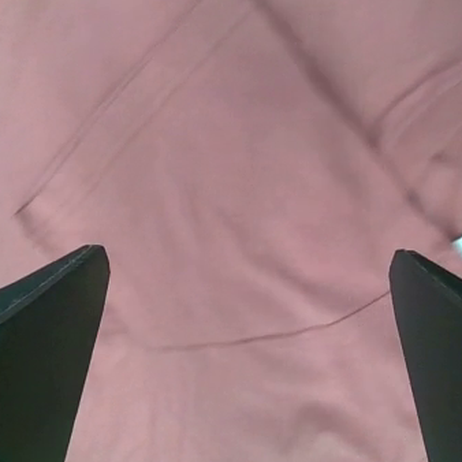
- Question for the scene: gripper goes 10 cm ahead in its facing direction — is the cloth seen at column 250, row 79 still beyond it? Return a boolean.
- true
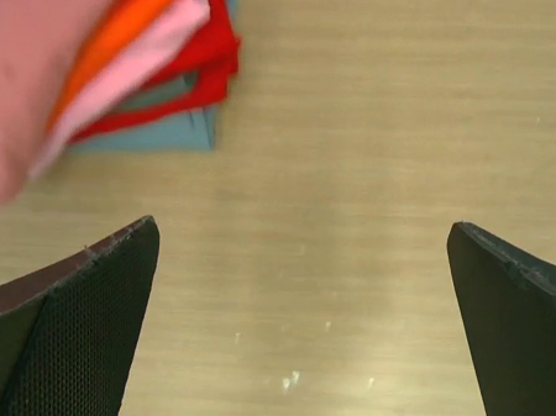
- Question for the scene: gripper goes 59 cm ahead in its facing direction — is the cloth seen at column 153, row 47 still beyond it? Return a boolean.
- false
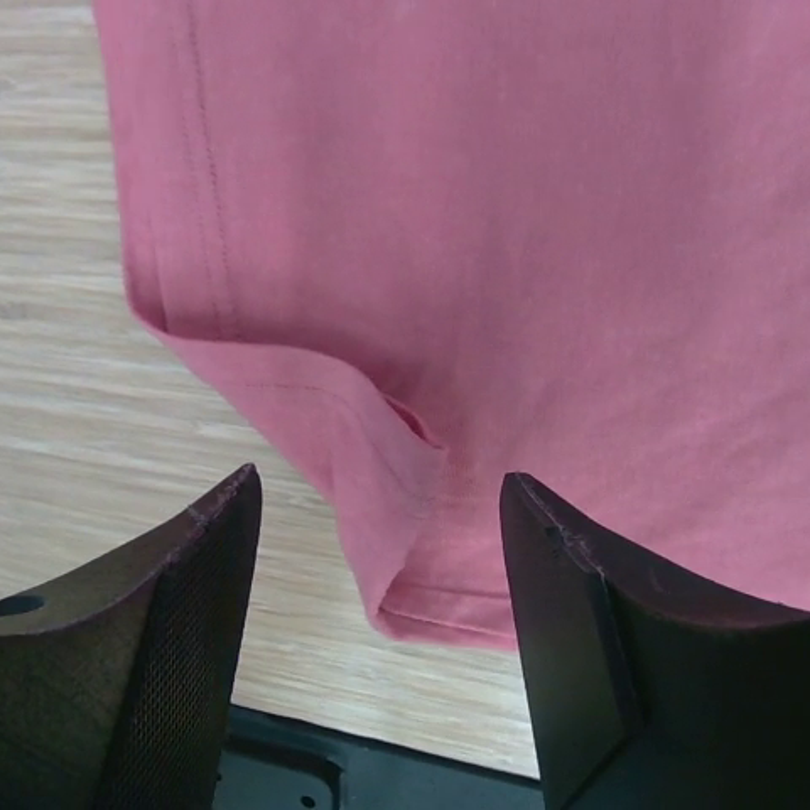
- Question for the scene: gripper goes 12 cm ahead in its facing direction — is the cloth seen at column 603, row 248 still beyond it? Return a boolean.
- false
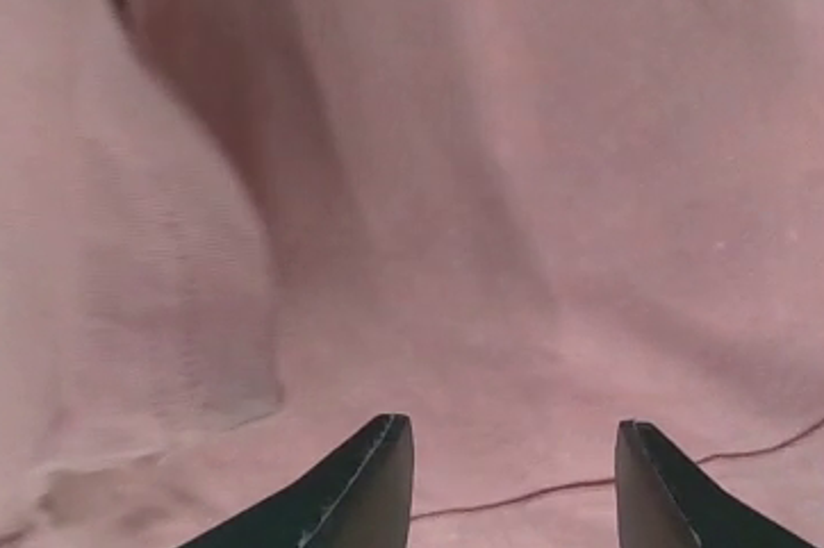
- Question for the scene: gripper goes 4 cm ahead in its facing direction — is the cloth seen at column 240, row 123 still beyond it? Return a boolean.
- true
